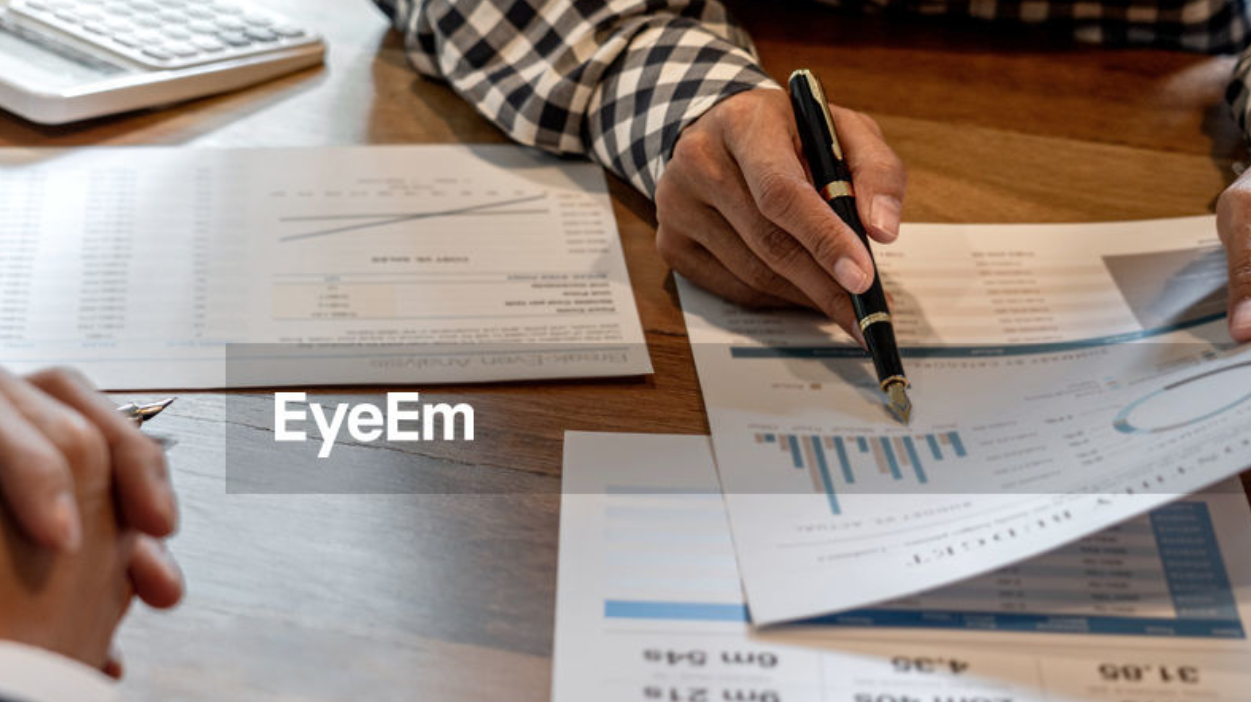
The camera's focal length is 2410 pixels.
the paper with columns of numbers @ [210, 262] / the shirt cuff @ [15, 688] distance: 273mm.
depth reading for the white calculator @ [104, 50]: 943mm.
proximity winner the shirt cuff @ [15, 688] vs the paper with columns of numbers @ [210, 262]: The shirt cuff.
